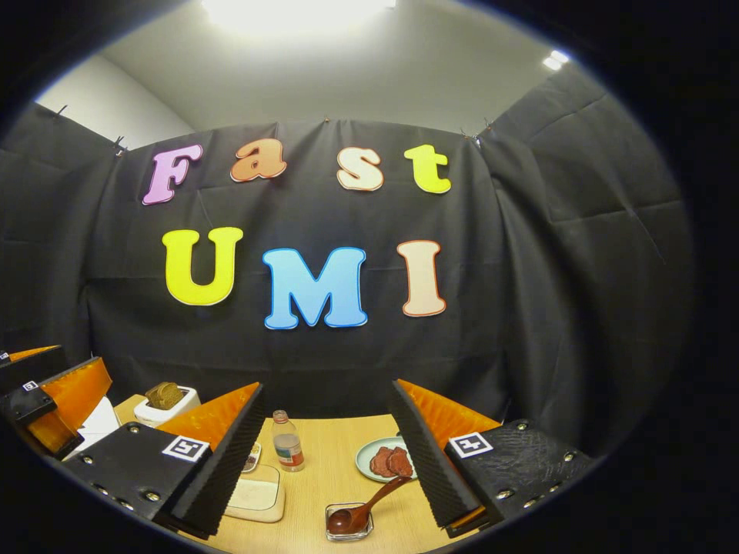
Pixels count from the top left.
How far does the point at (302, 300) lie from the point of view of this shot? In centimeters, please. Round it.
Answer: 80 cm
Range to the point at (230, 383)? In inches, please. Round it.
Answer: 28 in
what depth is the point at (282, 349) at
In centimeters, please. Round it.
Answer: 76 cm
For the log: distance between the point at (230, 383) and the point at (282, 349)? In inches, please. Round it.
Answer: 10 in
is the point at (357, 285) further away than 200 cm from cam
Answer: no
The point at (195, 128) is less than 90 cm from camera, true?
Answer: no
